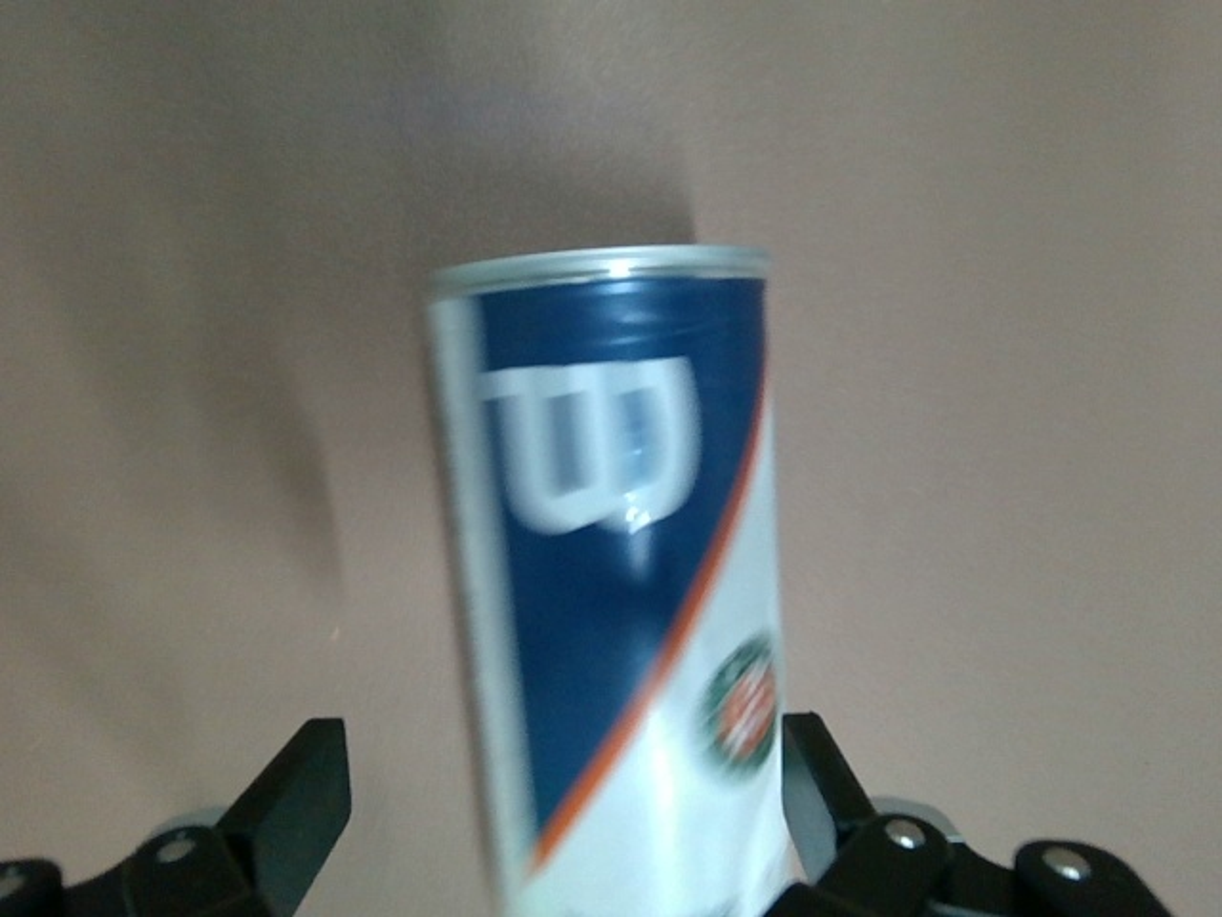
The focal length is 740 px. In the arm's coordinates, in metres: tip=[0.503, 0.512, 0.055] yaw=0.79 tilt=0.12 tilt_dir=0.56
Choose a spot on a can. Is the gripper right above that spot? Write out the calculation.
Can: at (604, 371)
Where the gripper would land: (566, 730)
Offset right in the image ≈ 0.009 m
Offset up in the image ≈ 0.079 m
Image right, in the arm's axes = (cos(yaw), sin(yaw)) = (cos(0.79), sin(0.79)) = (0.704, 0.710)
Image up, in the arm's axes = (-sin(yaw), cos(yaw)) = (-0.710, 0.704)
Move = offset right × image right + offset up × image up = 0.009 × (0.704, 0.710) + 0.079 × (-0.710, 0.704) = (-0.050, 0.062) m
New position = tip + move = (0.503, 0.512) + (-0.050, 0.062) = (0.453, 0.574) m
Distance to move = √((-0.050)² + 0.062²) = 0.080 m
Lined up (within 0.02 m)? 0.080 ≥ 0.02, so no
